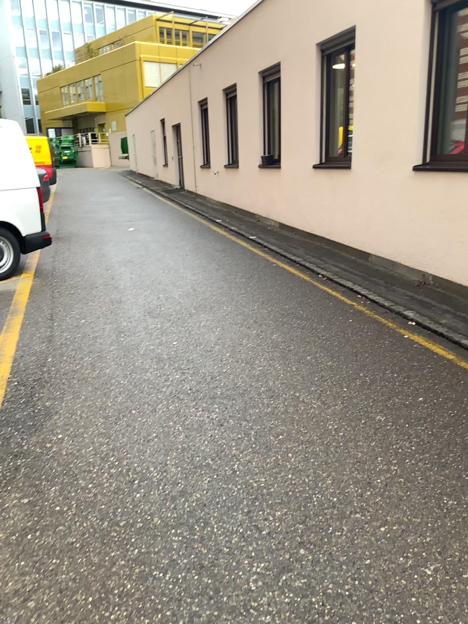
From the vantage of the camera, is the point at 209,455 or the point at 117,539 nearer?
the point at 117,539

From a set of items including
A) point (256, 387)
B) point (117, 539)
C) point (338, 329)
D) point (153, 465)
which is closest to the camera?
point (117, 539)

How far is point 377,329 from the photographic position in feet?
14.9

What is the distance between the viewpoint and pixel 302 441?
2.82 meters

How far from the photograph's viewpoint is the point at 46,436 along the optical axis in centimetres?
284

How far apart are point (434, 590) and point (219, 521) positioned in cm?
86

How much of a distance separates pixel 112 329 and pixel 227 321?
1018mm

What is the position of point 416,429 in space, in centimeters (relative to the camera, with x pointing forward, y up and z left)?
(294, -70, -104)

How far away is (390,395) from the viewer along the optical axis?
336 centimetres

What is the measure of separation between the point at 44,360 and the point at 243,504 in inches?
84.9

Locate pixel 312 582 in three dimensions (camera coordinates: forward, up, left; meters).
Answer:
(1.90, -1.02, -0.29)

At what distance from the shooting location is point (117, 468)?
2.57 meters

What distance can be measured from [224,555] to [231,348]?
2.20 meters

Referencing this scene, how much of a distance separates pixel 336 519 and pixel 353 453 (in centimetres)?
54

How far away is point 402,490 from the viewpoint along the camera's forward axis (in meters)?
2.40

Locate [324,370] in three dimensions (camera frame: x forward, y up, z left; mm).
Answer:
(3727, -471, -657)

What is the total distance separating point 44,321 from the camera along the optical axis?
464cm

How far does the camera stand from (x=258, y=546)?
2068mm

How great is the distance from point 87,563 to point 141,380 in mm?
1656

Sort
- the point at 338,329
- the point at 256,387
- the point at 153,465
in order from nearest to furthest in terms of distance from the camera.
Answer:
the point at 153,465 < the point at 256,387 < the point at 338,329

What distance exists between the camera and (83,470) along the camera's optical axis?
2545 millimetres

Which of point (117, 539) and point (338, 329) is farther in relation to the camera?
point (338, 329)

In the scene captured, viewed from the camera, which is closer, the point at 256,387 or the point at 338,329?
the point at 256,387
